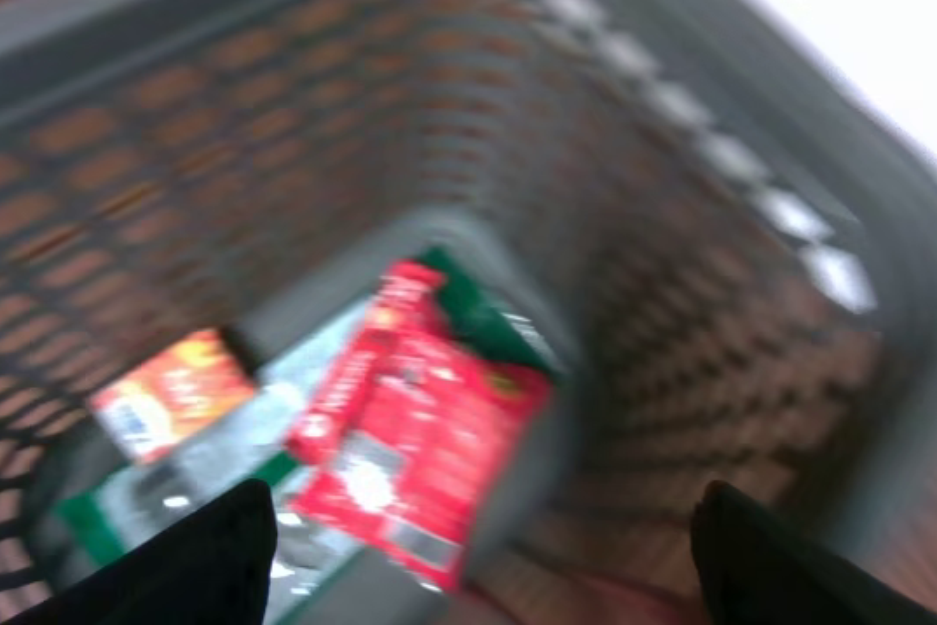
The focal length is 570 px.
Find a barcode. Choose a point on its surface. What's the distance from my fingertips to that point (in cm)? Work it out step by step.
Where the fingertips would meet: at (474, 512), depth ≈ 9.5 cm
Barcode: at (412, 538), depth ≈ 34.4 cm
Ahead = object depth - fingertip depth = 34.4 - 9.5 = 24.9 cm
Right of the fingertips ≈ -4.0 cm
Down from the fingertips ≈ 10.4 cm
Distance = √(ahead² + right² + down²) = √(24.9² + (-4.0)² + 10.4²) = 27.3 cm
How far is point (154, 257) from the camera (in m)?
0.288
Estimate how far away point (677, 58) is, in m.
0.243
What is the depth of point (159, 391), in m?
0.335
